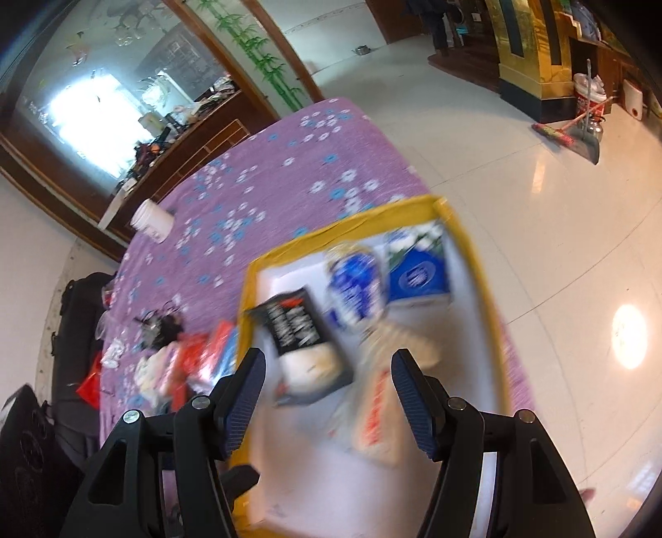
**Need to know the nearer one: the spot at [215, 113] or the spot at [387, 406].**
Closer: the spot at [387, 406]

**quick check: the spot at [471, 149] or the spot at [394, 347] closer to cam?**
The spot at [394, 347] is in front.

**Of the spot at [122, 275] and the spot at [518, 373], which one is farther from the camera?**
The spot at [122, 275], I'd say.

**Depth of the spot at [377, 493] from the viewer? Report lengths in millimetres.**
I'd estimate 156 millimeters.

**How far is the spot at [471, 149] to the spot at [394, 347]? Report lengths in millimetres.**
approx 1567 millimeters

